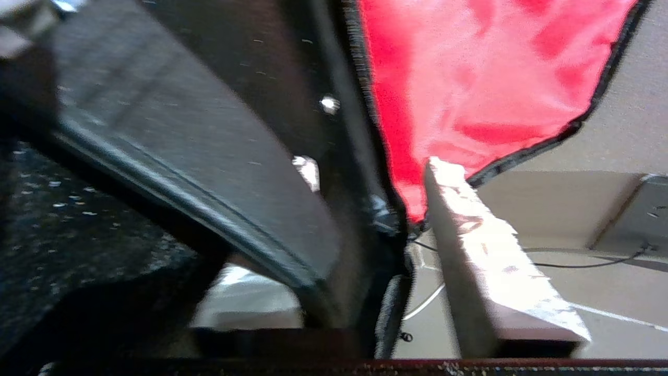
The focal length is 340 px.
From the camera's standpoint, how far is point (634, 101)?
269 mm

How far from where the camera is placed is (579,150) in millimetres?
337

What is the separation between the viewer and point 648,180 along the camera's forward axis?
0.324m

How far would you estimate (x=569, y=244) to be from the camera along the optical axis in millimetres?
484

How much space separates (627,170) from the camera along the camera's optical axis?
0.327m

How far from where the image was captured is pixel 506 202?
48.5cm

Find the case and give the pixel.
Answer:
[182, 136]

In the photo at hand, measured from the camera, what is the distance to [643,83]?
0.255 meters

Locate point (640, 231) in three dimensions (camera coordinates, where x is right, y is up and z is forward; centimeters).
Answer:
(35.4, -4.8, 38.4)

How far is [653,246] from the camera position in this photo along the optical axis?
0.392 metres

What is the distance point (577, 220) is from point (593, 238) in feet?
0.143

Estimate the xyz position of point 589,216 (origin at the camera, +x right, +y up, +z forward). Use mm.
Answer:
(319, -34, 416)
